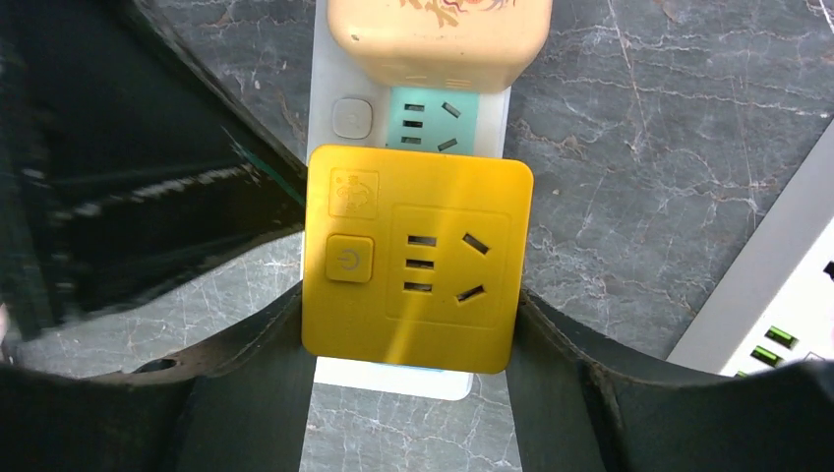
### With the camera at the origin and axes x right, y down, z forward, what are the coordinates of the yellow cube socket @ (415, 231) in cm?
(0.0, -0.2, 11.2)

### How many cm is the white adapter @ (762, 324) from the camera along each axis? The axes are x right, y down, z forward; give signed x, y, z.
(13.8, 3.5, 16.7)

